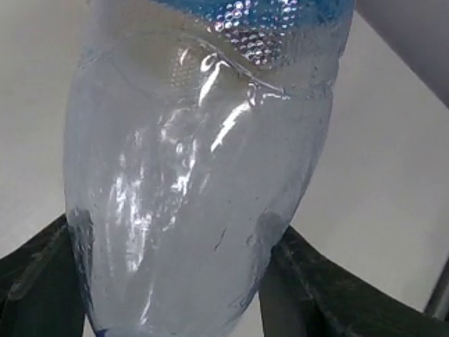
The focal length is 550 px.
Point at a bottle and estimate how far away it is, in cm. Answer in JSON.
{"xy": [223, 4], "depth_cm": 10.7}
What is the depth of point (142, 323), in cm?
10.7
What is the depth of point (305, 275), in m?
0.097
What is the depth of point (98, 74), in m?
0.112
